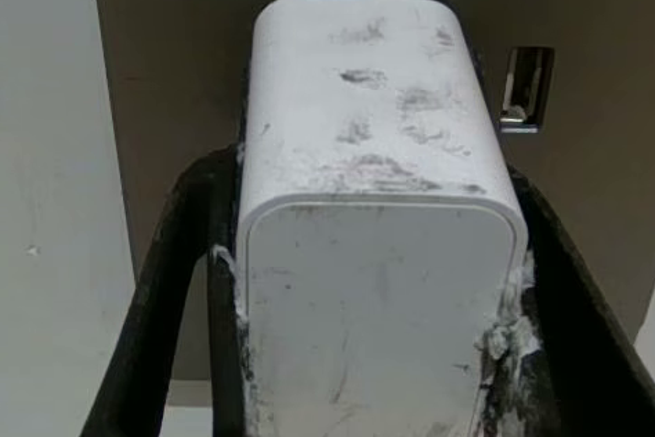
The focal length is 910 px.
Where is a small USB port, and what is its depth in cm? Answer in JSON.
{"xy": [528, 61], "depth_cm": 12.9}
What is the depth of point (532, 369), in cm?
9.3
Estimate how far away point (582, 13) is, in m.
0.125
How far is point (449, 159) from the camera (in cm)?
10.0
